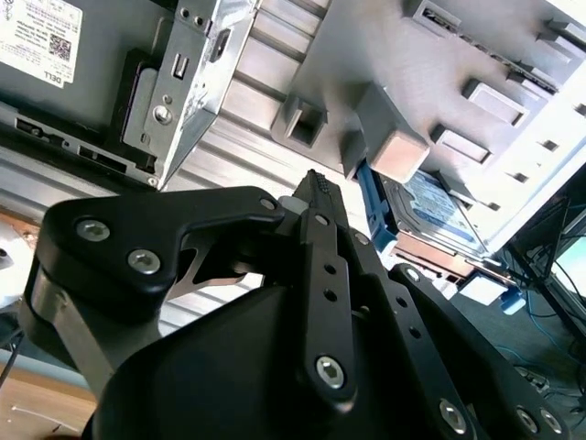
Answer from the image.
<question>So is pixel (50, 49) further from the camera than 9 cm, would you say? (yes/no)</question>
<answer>yes</answer>
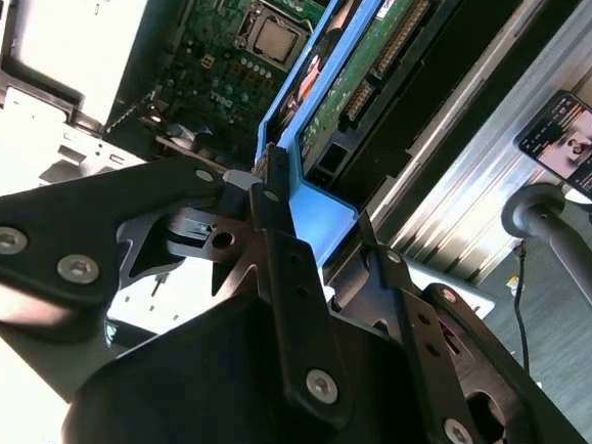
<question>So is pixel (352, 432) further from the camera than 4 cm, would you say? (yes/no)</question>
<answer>yes</answer>
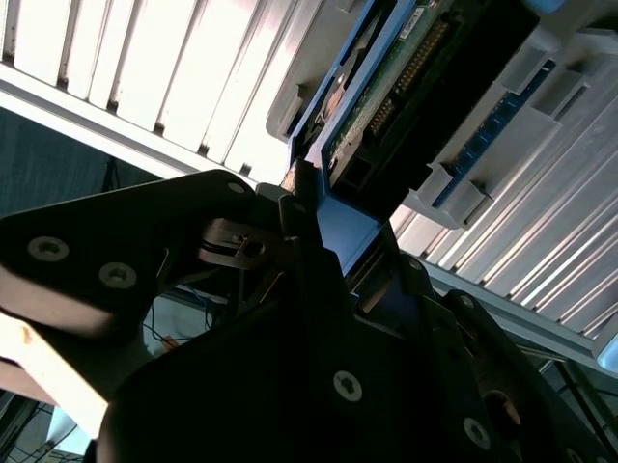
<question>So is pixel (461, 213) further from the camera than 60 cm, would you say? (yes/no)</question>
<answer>no</answer>
